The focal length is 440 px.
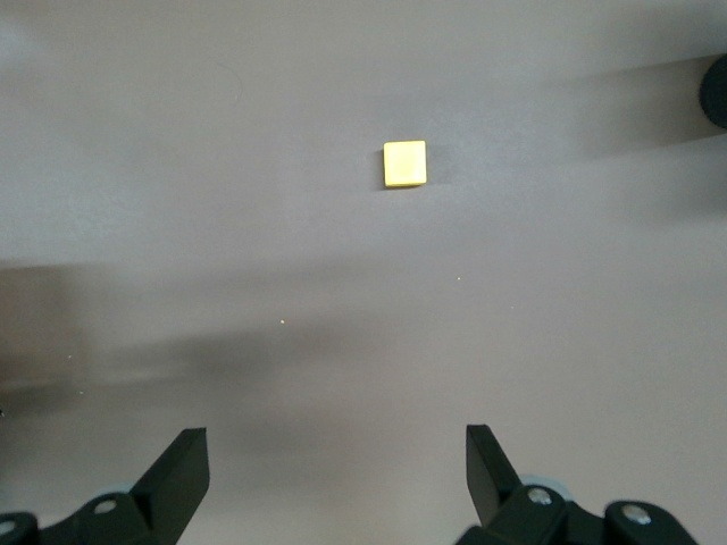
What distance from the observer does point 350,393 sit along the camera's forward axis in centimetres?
60.4

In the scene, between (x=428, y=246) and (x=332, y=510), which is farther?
(x=332, y=510)

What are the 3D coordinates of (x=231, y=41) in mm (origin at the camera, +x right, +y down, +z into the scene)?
(-169, -291, 545)

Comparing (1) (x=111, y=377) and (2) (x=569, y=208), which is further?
(1) (x=111, y=377)

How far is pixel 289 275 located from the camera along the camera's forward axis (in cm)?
58.4

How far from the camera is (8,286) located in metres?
0.601

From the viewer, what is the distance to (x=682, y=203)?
55.0 cm

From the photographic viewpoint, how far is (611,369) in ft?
1.915

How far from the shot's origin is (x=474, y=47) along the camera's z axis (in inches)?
21.05

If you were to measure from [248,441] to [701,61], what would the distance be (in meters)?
0.761

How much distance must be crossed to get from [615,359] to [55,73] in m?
0.821

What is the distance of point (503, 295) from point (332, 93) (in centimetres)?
34.0

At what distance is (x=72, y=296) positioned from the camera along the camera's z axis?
0.600 meters

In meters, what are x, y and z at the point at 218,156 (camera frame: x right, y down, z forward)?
(-0.191, -0.153, 0.566)

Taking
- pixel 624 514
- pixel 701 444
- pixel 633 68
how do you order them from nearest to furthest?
pixel 624 514, pixel 633 68, pixel 701 444

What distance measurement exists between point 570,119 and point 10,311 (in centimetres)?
79.0

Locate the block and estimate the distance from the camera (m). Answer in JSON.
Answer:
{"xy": [404, 164], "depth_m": 0.515}

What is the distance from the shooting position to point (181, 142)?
56.5 centimetres
